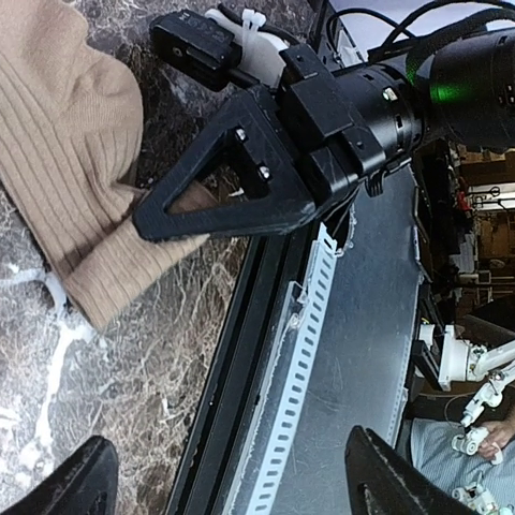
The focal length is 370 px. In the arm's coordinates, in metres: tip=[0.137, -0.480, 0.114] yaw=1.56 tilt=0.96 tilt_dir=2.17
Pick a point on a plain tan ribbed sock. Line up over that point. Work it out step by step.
Plain tan ribbed sock: pixel (50, 106)
Where the gripper would land: (72, 385)
Error right in the picture: about -0.019 m
Error up in the picture: about 0.128 m
Picture right, in the arm's axes = (cos(yaw), sin(yaw)) = (cos(1.56), sin(1.56)) = (0.011, 1.000)
Picture up, in the arm's axes = (-sin(yaw), cos(yaw)) = (-1.000, 0.011)
Move = error right * picture right + error up * picture up = -0.019 * (0.011, 1.000) + 0.128 * (-1.000, 0.011) = (-0.128, -0.018) m
Target = tip + move = (0.137, -0.480) + (-0.128, -0.018) = (0.009, -0.498) m
Distance to move = sqrt((-0.128)^2 + (-0.018)^2) = 0.129 m
Already lined up (within 0.02 m)? 0.129 >= 0.02, so no
